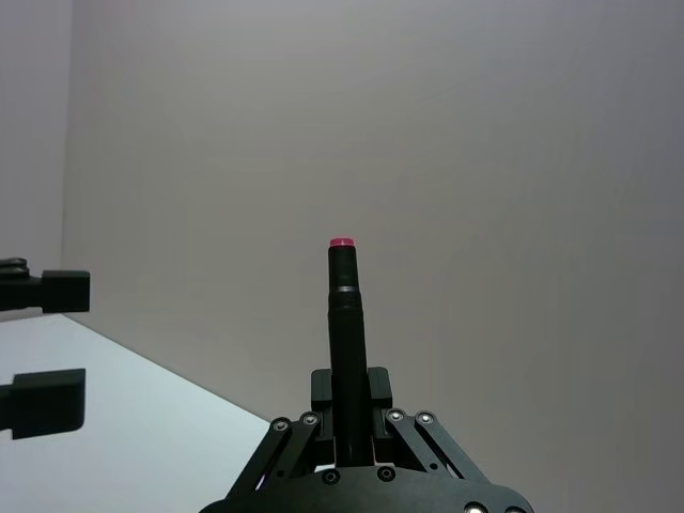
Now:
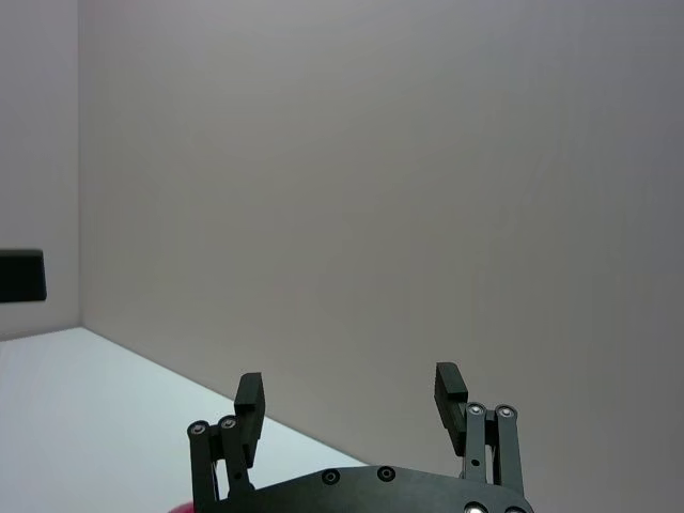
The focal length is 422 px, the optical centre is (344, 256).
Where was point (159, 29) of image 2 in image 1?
[132, 66]
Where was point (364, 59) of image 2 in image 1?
[320, 114]
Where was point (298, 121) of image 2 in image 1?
[261, 162]
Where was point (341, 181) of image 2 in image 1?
[297, 218]
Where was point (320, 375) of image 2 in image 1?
[275, 390]
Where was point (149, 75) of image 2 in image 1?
[120, 107]
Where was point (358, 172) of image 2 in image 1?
[312, 212]
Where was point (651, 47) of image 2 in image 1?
[543, 131]
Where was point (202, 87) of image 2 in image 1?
[172, 123]
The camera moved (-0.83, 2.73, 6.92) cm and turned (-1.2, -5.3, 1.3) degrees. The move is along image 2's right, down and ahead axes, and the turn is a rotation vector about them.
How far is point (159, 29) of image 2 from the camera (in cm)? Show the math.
Match in image 1: (132, 66)
Lens distortion: small
Without the rotation = (132, 66) rotated by (1.2, 5.3, -1.3) degrees = (173, 68)
Disparity in y = 68 - 29 = 39 px
Pixels from centre = 68 - 256 = -188 px
Depth = (focal length × move down - pixels from centre × move ahead) / disparity = (422 × 2.73 - (-188) × 6.92) / 39 = (1152.06 - (-1300.96)) / 39 = 2453.02 / 39 = 62.9 cm
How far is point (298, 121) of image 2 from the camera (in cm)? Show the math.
Match in image 1: (261, 162)
Lens distortion: small
Without the rotation = (261, 162) rotated by (1.2, 5.3, -1.3) degrees = (298, 156)
Disparity in y = 156 - 121 = 35 px
Pixels from centre = 156 - 256 = -100 px
Depth = (focal length × move down - pixels from centre × move ahead) / disparity = (422 × 2.73 - (-100) × 6.92) / 35 = (1152.06 - (-692)) / 35 = 1844.06 / 35 = 52.7 cm
